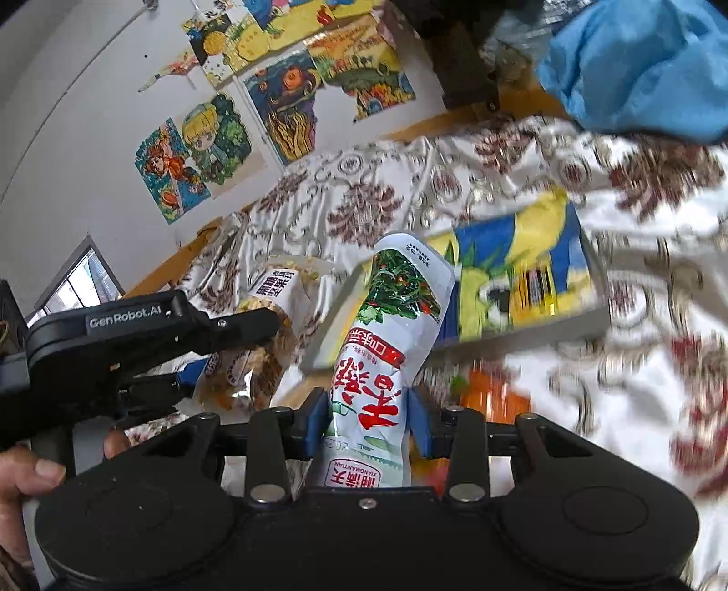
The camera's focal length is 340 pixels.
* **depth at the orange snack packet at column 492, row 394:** 22.7 cm
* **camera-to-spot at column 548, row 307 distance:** 29.2 cm
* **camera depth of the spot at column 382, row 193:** 67.9 cm
